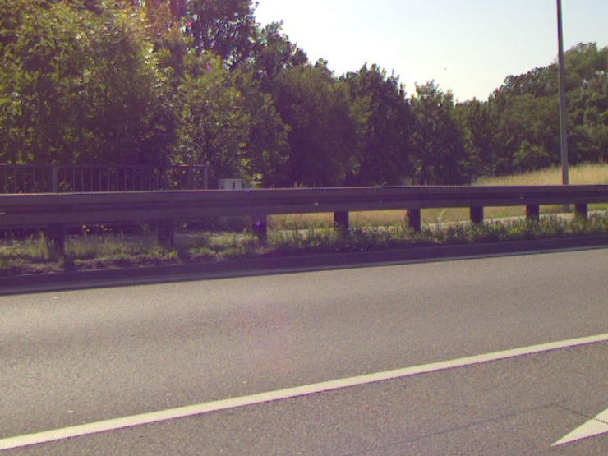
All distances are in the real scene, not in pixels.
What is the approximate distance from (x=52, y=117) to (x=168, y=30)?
141 ft

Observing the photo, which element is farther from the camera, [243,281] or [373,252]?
[373,252]

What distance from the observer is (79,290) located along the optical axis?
7.64 meters

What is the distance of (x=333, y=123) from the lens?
73.8 meters

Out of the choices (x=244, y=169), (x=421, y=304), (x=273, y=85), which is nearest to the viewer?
(x=421, y=304)

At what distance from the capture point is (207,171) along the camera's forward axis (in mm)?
13515

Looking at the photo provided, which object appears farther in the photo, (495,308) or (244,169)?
(244,169)

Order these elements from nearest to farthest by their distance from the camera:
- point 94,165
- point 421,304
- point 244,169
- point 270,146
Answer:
1. point 421,304
2. point 94,165
3. point 244,169
4. point 270,146

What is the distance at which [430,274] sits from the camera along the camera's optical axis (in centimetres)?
940

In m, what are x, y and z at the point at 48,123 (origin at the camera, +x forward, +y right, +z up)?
(11.96, -3.90, 1.52)

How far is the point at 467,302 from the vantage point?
803cm

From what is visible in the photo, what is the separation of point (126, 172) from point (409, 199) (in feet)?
14.2

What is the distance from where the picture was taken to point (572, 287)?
9.14 metres

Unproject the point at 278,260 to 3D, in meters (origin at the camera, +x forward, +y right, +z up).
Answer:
(9.50, -0.31, -0.35)

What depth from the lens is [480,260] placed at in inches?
420

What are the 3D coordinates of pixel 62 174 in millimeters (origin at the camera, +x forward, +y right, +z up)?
(11614, -3573, 743)

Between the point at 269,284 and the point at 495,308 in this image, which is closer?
the point at 495,308

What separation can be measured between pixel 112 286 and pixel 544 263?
561 centimetres

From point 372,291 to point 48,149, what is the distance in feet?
22.4

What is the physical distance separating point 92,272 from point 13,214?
3.25 ft

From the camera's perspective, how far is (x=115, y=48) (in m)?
11.8

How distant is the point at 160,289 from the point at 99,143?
6186mm

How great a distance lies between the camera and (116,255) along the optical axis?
8.50 metres
